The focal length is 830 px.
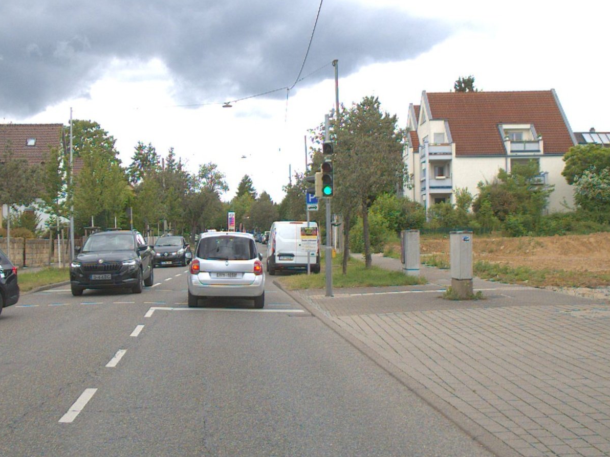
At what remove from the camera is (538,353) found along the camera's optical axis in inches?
421

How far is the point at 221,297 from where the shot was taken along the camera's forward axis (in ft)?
54.9

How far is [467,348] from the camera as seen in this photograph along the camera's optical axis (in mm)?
11229

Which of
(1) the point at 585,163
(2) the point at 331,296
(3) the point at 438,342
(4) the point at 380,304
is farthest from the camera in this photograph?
(1) the point at 585,163

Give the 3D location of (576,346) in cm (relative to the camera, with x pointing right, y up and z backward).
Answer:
(361, -150, -1125)

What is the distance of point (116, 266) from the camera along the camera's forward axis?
20.9 metres

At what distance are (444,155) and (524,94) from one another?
10284mm

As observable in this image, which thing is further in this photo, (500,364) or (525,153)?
(525,153)

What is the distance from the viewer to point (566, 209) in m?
71.3

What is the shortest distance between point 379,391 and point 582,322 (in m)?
6.02

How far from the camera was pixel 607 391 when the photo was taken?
26.8ft

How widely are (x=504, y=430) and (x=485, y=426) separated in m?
0.18

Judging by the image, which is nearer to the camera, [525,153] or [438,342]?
[438,342]

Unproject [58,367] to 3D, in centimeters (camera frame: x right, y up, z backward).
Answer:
(-294, -158, -970)

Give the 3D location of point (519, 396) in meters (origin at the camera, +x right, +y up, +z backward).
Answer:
(2.05, -1.54, -8.06)

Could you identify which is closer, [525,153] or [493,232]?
[493,232]

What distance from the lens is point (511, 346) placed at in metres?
11.4

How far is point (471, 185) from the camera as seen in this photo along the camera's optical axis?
71.0 m

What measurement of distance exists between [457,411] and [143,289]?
49.6ft

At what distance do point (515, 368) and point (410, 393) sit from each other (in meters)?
1.82

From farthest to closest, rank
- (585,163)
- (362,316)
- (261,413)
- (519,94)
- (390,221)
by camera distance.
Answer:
1. (519,94)
2. (585,163)
3. (390,221)
4. (362,316)
5. (261,413)

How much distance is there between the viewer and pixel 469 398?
8057mm

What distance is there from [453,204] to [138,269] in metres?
53.2
